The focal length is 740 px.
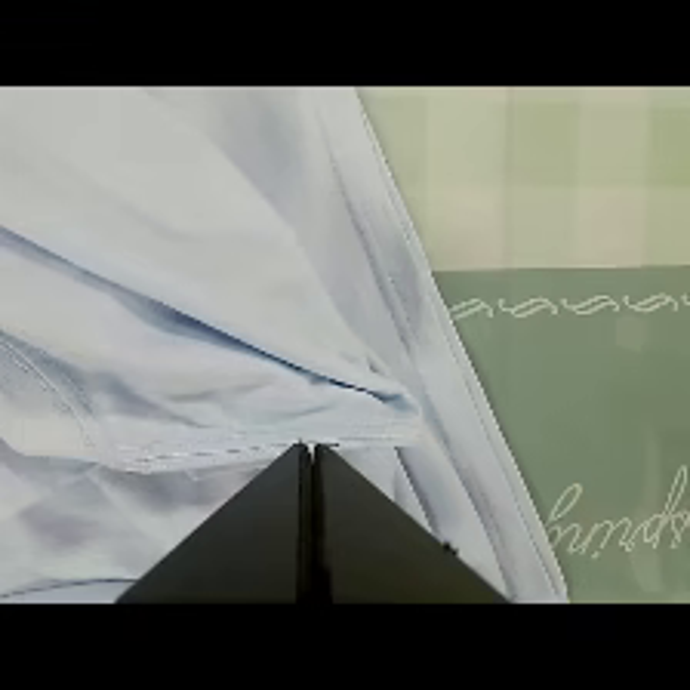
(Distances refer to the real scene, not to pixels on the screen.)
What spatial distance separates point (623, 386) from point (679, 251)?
73mm

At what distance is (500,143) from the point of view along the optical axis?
0.340 m

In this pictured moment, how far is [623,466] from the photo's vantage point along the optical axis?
0.377 m

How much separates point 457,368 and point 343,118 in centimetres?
12.3

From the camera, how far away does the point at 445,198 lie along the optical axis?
0.337 metres

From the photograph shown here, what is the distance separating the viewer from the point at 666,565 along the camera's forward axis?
15.37 inches

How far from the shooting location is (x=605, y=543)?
379 mm

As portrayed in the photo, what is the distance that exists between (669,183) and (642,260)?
1.58 inches

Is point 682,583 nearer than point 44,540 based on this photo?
No

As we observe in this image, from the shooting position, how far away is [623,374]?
1.219 ft

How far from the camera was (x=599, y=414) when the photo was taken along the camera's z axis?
370mm

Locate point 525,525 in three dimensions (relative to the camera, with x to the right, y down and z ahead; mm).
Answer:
(100, 83, 364)

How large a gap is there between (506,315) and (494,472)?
75 millimetres

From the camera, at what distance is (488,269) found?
347 millimetres

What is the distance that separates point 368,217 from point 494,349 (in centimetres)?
8.9

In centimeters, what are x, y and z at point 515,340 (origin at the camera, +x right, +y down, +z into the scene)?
(9.3, -0.8, 35.5)

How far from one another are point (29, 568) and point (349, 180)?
20.5 cm

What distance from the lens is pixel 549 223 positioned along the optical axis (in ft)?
1.154

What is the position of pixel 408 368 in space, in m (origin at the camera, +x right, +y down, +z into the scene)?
(0.039, 0.005, 0.337)
